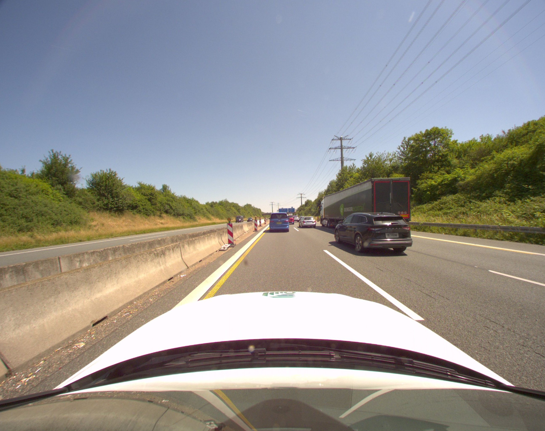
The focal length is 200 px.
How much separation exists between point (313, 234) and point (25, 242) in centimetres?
1788

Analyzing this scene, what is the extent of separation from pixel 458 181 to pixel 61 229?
42.7 metres

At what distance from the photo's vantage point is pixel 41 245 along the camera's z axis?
17.5 m

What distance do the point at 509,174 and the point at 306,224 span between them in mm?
18167

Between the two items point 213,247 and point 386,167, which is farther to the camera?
point 386,167

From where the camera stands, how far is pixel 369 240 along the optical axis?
7.50 metres

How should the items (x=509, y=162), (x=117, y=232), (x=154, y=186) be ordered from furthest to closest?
(x=154, y=186) → (x=117, y=232) → (x=509, y=162)

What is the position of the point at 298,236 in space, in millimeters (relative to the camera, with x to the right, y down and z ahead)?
(1595, 1606, 14804)

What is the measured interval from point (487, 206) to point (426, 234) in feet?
19.5

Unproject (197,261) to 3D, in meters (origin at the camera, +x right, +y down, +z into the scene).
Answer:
(-2.59, 1.53, 6.72)

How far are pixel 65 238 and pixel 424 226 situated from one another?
3380 centimetres

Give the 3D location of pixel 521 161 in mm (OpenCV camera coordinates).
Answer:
(19388, -4083, 16113)

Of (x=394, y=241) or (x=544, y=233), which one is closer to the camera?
(x=394, y=241)

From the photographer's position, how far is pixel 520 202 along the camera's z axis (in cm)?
1378

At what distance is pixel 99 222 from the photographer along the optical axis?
94.0 feet

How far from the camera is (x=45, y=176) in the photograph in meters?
26.7

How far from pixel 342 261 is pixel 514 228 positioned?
11650mm

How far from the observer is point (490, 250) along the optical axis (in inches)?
321

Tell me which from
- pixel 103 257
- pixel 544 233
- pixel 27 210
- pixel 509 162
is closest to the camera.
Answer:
pixel 103 257

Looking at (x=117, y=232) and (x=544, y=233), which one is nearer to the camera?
(x=544, y=233)

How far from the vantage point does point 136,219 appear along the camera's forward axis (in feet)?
125

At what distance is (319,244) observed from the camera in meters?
10.7

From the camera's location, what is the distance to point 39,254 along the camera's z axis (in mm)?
12187
